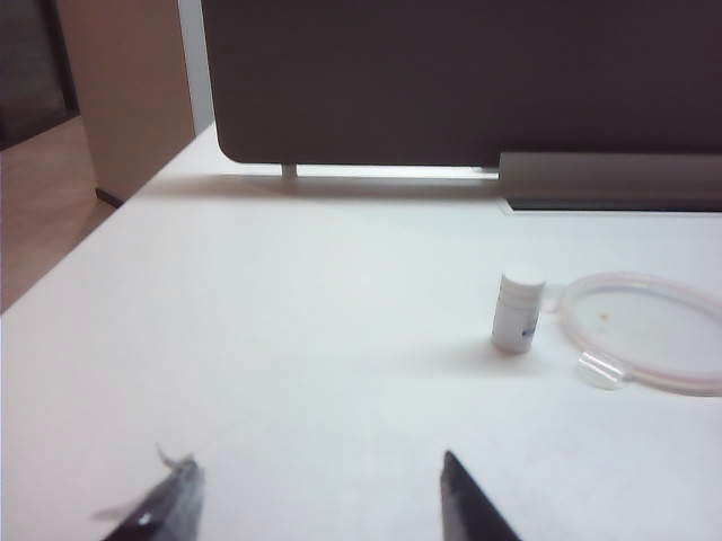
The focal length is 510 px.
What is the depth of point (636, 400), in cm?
36.5
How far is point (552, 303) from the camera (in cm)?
48.0
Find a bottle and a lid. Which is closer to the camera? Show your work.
Bottle: pixel (520, 287), depth ≈ 38.4 cm
Lid: pixel (643, 327), depth ≈ 44.9 cm
Depths: 38.4 < 44.9
Closer: bottle
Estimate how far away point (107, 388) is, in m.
0.365
